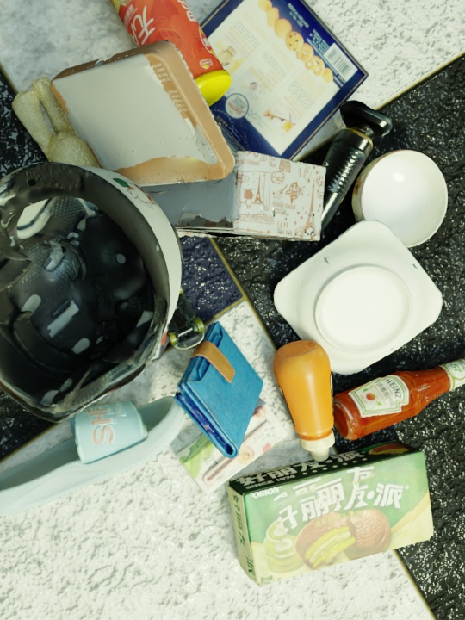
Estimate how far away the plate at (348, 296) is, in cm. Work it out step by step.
Endpoints: (301, 339), (412, 255)
Real size: about 16.3 cm
Size in the image = sqrt((412 - 301)^2 + (339 - 255)^2) = 139 px
Focal length: about 790 px
Distance from the camera = focal length * real size / size in the image = 790 * 16.3 / 139 = 92.6 cm
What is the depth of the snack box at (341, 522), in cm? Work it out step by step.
Endpoints: (233, 533), (429, 487)
Real size: about 24.3 cm
Size in the image = sqrt((429 - 233)^2 + (533 - 487)^2) = 201 px
Distance from the camera = focal length * real size / size in the image = 790 * 24.3 / 201 = 95.5 cm
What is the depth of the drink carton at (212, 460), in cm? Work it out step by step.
Endpoints: (190, 475), (274, 416)
Real size: about 12.1 cm
Size in the image = sqrt((274 - 190)^2 + (475 - 416)^2) = 103 px
Distance from the camera = focal length * real size / size in the image = 790 * 12.1 / 103 = 92.8 cm
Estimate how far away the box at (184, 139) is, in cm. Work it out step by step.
Endpoints: (84, 63), (301, 240)
Real size: about 27.6 cm
Size in the image = sqrt((301 - 84)^2 + (240 - 63)^2) = 280 px
Distance from the camera = focal length * real size / size in the image = 790 * 27.6 / 280 = 77.9 cm
